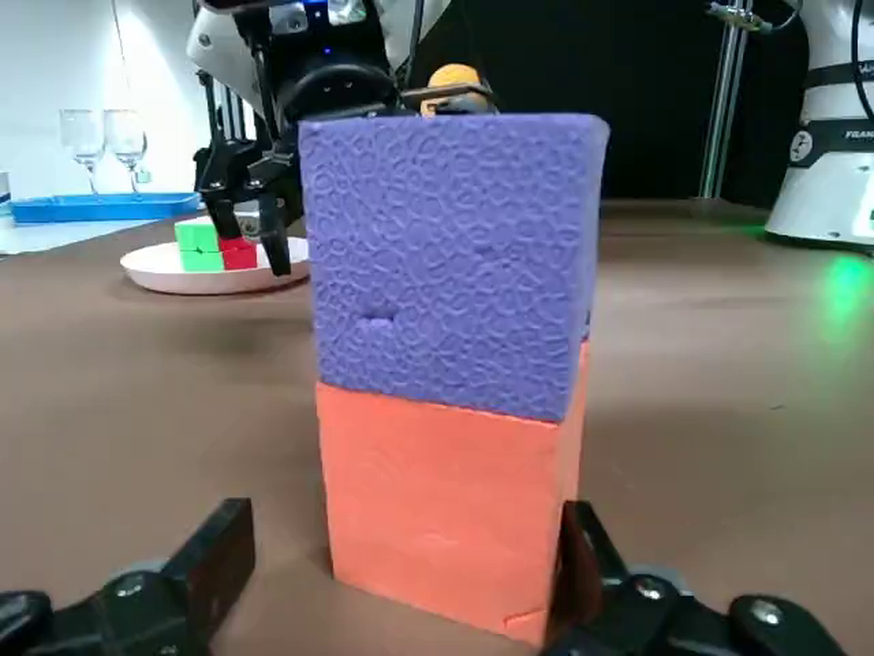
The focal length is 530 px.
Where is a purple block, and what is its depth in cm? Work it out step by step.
Location: (454, 224)
Edges: (454, 116), (454, 405)
Size in the image = 405 - 116 = 289 px
True size ~ 5.9 cm
Depth = focal length * true size / size in the image = 530 * 5.9 / 289 = 10.8 cm
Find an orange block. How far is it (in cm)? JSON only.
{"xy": [447, 495], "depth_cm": 12.7}
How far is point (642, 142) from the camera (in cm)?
127.7
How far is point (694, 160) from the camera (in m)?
1.29
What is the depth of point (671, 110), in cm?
125.3
